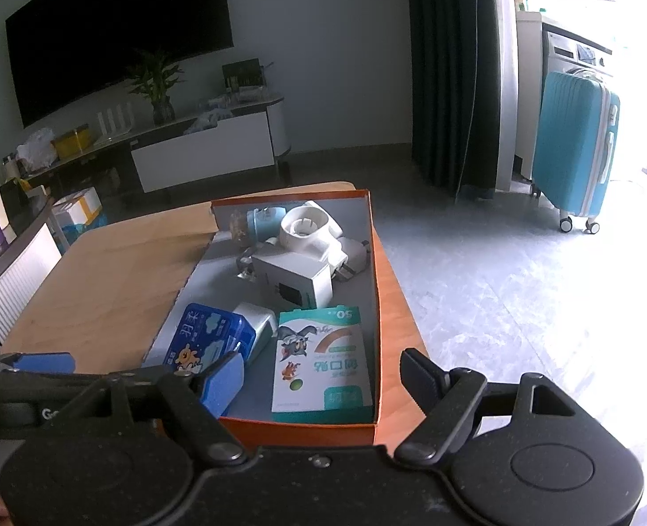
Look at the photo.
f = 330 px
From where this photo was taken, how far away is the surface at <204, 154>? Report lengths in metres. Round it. 1.19 metres
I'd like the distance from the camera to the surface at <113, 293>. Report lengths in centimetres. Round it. 37 centimetres
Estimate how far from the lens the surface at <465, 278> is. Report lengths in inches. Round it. 35 inches
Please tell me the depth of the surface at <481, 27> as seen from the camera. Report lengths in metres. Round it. 0.83 metres
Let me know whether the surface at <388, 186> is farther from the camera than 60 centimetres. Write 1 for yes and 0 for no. 1
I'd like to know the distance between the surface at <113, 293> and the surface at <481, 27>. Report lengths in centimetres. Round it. 127 centimetres
